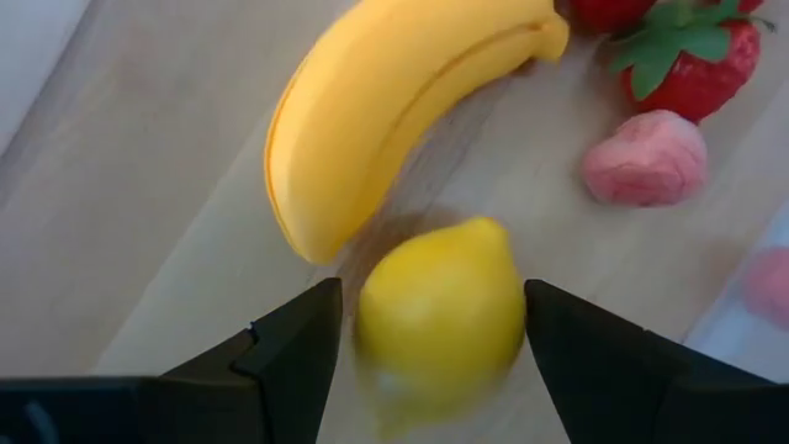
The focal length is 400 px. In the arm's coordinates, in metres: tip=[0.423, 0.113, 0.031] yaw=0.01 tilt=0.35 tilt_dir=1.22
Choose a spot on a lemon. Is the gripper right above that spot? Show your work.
Lemon: at (443, 316)
Going straight down, the gripper lands at: (434, 295)
Error right in the picture ~ -0.001 m
Error up in the picture ~ -0.002 m
Picture right, in the arm's axes = (cos(yaw), sin(yaw)) = (cos(0.01), sin(0.01)) = (1.000, 0.010)
Picture up, in the arm's axes = (-sin(yaw), cos(yaw)) = (-0.010, 1.000)
Move = error right * picture right + error up * picture up = -0.001 * (1.000, 0.010) + (-0.002) * (-0.010, 1.000) = (-0.001, -0.002) m
Target = tip + move = (0.423, 0.113) + (-0.001, -0.002) = (0.422, 0.111) m
Length of the move = sqrt((-0.001)**2 + (-0.002)**2) = 0.002 m
Lined up (within 0.02 m)? 0.002 < 0.02, so yes
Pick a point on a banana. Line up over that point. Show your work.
Banana: at (385, 104)
Going straight down, the gripper lands at: (434, 295)
Error right in the picture ~ -0.015 m
Error up in the picture ~ 0.047 m
Picture right, in the arm's axes = (cos(yaw), sin(yaw)) = (cos(0.01), sin(0.01)) = (1.000, 0.010)
Picture up, in the arm's axes = (-sin(yaw), cos(yaw)) = (-0.010, 1.000)
Move = error right * picture right + error up * picture up = -0.015 * (1.000, 0.010) + 0.047 * (-0.010, 1.000) = (-0.015, 0.047) m
Target = tip + move = (0.423, 0.113) + (-0.015, 0.047) = (0.408, 0.160) m
Length of the move = sqrt((-0.015)**2 + 0.047**2) = 0.049 m
Lined up to begin with (within 0.02 m)? 0.049 >= 0.02, so no
